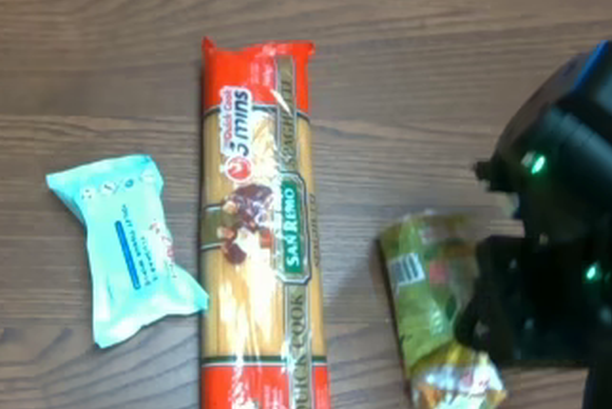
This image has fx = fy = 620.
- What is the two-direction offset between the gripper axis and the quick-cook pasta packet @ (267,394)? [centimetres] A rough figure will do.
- Move the gripper 1 cm to the right and 23 cm down.
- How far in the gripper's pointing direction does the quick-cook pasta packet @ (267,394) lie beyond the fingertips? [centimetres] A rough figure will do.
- Approx. 21 cm.
